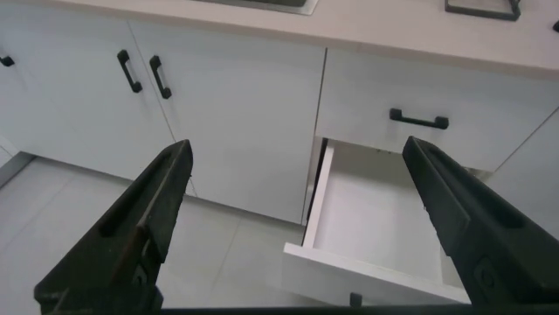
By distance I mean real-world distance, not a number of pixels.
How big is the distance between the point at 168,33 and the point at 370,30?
0.376 meters

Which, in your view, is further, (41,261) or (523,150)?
(41,261)

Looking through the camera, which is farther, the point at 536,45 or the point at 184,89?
the point at 184,89

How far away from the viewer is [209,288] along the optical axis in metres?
0.984

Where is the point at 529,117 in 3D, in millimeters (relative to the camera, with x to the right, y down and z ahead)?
(433, -72, 476)

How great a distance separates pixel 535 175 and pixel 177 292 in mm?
1047

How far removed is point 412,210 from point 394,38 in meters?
0.457

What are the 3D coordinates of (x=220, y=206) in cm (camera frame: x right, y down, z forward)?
(-22.7, 18.7, 117.2)

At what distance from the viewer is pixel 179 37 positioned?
0.550 meters

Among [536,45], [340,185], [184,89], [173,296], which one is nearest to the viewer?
[536,45]

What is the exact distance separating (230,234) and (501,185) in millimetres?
863

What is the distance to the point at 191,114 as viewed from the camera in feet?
2.341

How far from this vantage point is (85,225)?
1116 mm

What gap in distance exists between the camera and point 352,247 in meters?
0.671

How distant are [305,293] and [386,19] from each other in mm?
569

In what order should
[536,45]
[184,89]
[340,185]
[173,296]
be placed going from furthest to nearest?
1. [173,296]
2. [340,185]
3. [184,89]
4. [536,45]

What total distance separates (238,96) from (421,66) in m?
0.362

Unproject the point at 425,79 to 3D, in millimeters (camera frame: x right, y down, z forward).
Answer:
(254, -137, 479)

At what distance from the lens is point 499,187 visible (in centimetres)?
61.8

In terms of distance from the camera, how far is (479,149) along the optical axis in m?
0.555

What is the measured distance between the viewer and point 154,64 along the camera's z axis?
1.959 feet

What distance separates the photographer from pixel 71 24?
0.601 metres

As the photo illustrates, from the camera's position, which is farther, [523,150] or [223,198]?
[223,198]
